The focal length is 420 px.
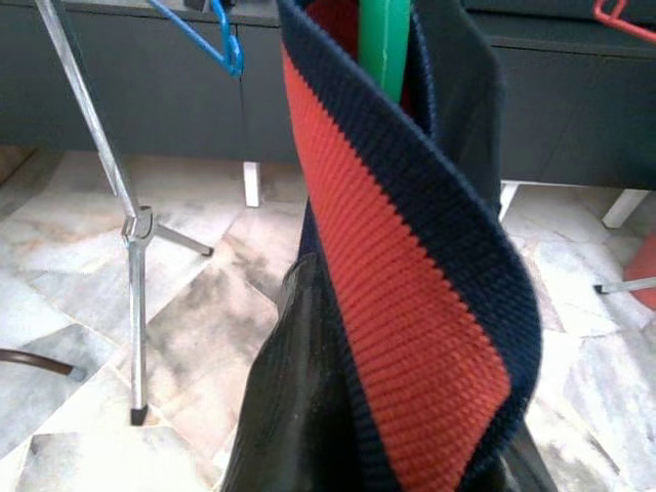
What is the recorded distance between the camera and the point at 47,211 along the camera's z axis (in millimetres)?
1093

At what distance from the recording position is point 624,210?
1186mm

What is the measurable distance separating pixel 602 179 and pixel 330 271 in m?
1.146

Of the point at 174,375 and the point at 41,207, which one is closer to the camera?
the point at 174,375

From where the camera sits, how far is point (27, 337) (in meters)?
0.845

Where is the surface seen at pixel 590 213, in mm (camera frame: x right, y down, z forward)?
(800, -103, 1270)

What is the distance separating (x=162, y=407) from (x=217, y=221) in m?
0.508

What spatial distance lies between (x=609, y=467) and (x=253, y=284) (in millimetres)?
798

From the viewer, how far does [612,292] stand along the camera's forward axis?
1.047 meters

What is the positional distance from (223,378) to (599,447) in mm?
732

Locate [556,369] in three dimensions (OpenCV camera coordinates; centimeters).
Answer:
(48.3, 26.5, 88.8)

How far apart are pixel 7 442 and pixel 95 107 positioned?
1.961ft

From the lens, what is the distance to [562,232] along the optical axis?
47.22 inches

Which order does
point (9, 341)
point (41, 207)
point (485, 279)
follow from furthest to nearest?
point (41, 207)
point (9, 341)
point (485, 279)

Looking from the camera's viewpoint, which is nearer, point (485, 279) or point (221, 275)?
point (485, 279)

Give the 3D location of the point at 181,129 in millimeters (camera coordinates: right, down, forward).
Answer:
(-337, -263, 920)

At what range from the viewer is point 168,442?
0.730 metres

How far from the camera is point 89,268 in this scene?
0.975 meters

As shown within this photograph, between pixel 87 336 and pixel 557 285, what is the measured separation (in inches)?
43.69

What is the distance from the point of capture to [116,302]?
91.6 centimetres

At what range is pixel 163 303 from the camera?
926mm

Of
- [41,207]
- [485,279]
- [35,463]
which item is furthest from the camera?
[41,207]

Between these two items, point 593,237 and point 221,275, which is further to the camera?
point 593,237
